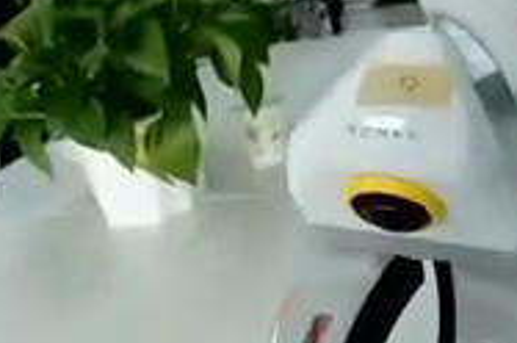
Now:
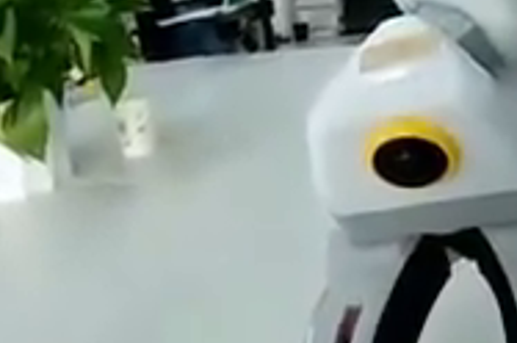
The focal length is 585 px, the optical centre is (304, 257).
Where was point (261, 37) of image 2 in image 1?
[326, 20]
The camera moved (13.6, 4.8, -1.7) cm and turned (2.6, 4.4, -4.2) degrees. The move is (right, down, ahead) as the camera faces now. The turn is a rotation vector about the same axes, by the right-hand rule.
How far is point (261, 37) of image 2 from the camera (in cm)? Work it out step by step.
Match in image 1: (326, 20)
Lens distortion: too large to triangulate
Depth by eye ≈ 202.3 cm
